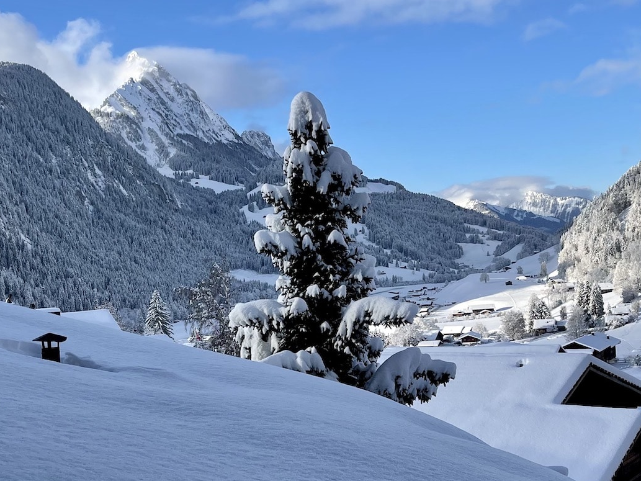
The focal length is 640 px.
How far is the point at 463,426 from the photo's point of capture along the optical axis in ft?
51.4

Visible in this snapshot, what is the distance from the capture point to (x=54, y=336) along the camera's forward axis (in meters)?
6.01

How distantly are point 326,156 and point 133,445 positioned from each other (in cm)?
1111

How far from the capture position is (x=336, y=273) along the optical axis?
13728 millimetres

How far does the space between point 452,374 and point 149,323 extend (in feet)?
153

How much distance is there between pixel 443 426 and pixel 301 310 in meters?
6.67

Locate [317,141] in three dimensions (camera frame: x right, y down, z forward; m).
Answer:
(-0.04, -2.13, 13.86)

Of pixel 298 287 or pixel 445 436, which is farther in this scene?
pixel 298 287

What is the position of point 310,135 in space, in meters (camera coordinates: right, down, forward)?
(-0.19, -2.24, 13.79)

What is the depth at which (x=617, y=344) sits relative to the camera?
74.9 meters

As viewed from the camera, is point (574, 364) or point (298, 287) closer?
point (298, 287)

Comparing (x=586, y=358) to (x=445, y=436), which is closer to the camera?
(x=445, y=436)

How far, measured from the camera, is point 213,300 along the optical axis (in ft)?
136

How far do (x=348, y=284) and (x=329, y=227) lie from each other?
130 cm

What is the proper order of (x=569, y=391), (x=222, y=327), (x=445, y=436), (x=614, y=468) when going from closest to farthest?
(x=445, y=436) < (x=614, y=468) < (x=569, y=391) < (x=222, y=327)

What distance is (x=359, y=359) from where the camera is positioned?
13.5 m

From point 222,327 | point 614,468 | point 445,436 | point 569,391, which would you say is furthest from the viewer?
point 222,327

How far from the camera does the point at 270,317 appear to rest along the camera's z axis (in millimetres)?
13541

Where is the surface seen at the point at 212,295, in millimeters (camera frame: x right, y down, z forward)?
(-6871, 3538, 41503)

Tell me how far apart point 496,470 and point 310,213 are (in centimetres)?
968

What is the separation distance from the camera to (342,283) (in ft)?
45.0

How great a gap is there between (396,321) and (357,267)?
7.89 feet

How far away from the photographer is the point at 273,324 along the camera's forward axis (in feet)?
44.6
